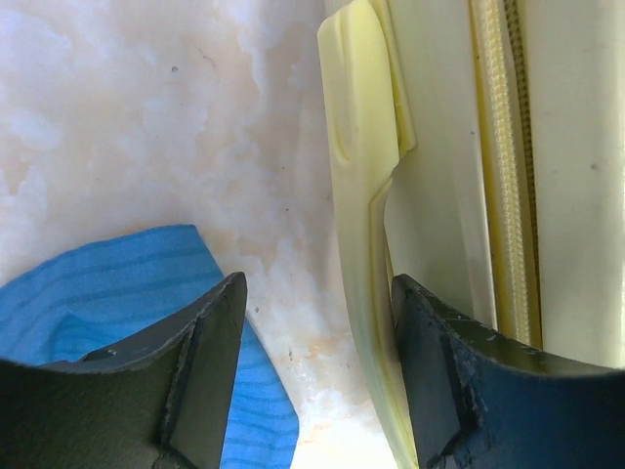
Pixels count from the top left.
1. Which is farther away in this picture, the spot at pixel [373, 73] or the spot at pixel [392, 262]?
The spot at pixel [392, 262].
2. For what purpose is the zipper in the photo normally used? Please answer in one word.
Fastening
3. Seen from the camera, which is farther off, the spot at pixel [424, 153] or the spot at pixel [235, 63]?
The spot at pixel [235, 63].
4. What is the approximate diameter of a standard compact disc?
A standard compact disc is approximately 12 centimetres in diameter.
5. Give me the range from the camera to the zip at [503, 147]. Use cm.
8.7 cm.
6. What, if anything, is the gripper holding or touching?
The gripper has a pale yellow handle between its fingers and appears to be touching it with the right finger.
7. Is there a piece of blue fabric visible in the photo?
Yes, there is.
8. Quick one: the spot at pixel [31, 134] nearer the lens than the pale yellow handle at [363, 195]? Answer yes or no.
No.
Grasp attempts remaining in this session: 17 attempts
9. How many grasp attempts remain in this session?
There are 17 grasp attempts remaining in this session.
